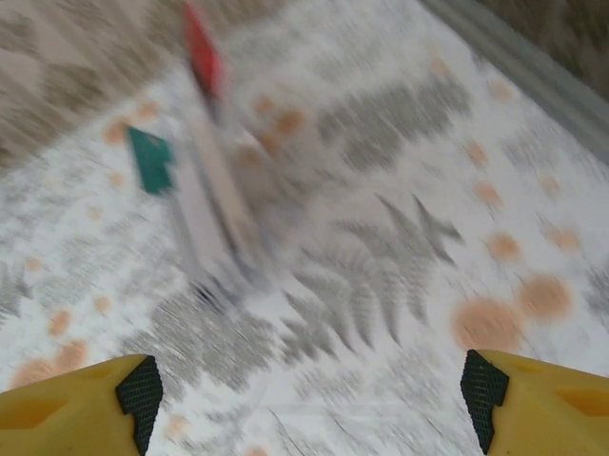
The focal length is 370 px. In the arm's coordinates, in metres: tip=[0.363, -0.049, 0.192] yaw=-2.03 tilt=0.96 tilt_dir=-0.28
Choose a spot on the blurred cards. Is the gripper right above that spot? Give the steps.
Blurred cards: at (214, 190)
Where the gripper would land: (378, 404)
Offset right in the image: about -0.073 m
Offset up in the image: about 0.111 m
Image right, in the arm's axes = (cos(yaw), sin(yaw)) = (cos(-2.03), sin(-2.03)) = (-0.443, -0.896)
Image up, in the arm's axes = (-sin(yaw), cos(yaw)) = (0.896, -0.443)
Move = offset right * image right + offset up * image up = -0.073 * (-0.443, -0.896) + 0.111 * (0.896, -0.443) = (0.132, 0.016) m
Goal = tip + move = (0.363, -0.049) + (0.132, 0.016) = (0.495, -0.033) m
Distance to move = sqrt(0.132^2 + 0.016^2) = 0.133 m
Lined up (within 0.02 m)? 0.133 >= 0.02, so no
